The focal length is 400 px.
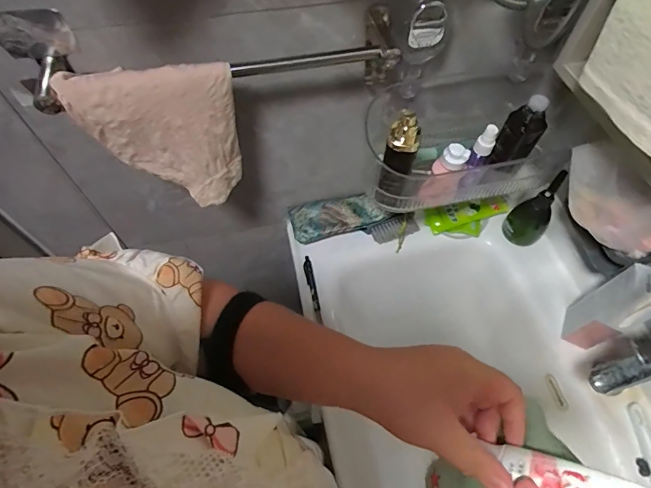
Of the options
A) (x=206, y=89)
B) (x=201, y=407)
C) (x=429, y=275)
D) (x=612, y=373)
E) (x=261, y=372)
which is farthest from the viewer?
(x=429, y=275)

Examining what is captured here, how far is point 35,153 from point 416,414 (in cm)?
56.1

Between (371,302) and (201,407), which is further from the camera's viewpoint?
(371,302)

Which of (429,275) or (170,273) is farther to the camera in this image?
(429,275)

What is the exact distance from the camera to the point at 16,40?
402 mm

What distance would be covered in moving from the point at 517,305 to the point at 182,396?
650 mm

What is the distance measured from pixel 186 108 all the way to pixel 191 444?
35.6cm

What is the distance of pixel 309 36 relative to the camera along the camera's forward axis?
0.473 m

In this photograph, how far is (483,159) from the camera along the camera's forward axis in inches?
20.78

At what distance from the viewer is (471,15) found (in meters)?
0.497

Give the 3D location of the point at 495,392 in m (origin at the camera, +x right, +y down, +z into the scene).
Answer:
(0.116, 0.101, 0.271)

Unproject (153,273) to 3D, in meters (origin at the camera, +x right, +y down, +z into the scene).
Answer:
(-0.136, 0.023, 0.316)

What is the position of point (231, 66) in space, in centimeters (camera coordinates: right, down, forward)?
(-10.1, -19.0, 42.6)

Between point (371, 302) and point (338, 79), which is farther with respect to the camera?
point (371, 302)

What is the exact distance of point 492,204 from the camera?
0.750 m

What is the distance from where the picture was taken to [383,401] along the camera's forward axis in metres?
0.266

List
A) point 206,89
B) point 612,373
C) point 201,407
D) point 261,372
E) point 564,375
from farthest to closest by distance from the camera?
1. point 564,375
2. point 612,373
3. point 206,89
4. point 261,372
5. point 201,407

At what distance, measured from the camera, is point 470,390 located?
10.44 inches

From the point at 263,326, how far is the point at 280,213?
1.437 ft

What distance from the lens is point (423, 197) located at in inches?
22.17

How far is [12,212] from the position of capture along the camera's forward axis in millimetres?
594

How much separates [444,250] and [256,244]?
377 millimetres

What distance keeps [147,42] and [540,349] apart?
72.9 cm
